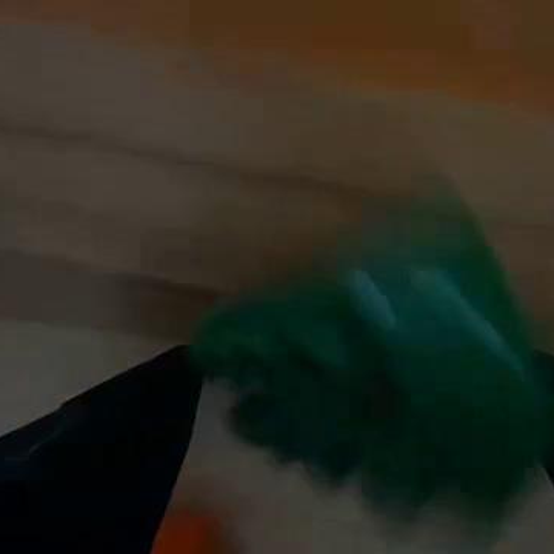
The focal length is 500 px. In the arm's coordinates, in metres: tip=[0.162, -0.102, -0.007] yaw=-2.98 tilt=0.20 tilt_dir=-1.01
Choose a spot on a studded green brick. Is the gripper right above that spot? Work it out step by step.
Studded green brick: pixel (382, 377)
Going straight down, the gripper lands at: (366, 364)
Error right in the picture ≈ 0.002 m
Error up in the picture ≈ 0.003 m
Picture right, in the arm's axes = (cos(yaw), sin(yaw)) = (cos(-2.98), sin(-2.98)) = (-0.987, -0.161)
Picture up, in the arm's axes = (-sin(yaw), cos(yaw)) = (0.161, -0.987)
Move = error right × picture right + error up × picture up = 0.002 × (-0.987, -0.161) + 0.003 × (0.161, -0.987) = (-0.001, -0.003) m
Target = tip + move = (0.162, -0.102) + (-0.001, -0.003) = (0.161, -0.105) m
Distance to move = √((-0.001)² + (-0.003)²) = 0.003 m
Lined up (within 0.02 m)? 0.003 < 0.02, so yes
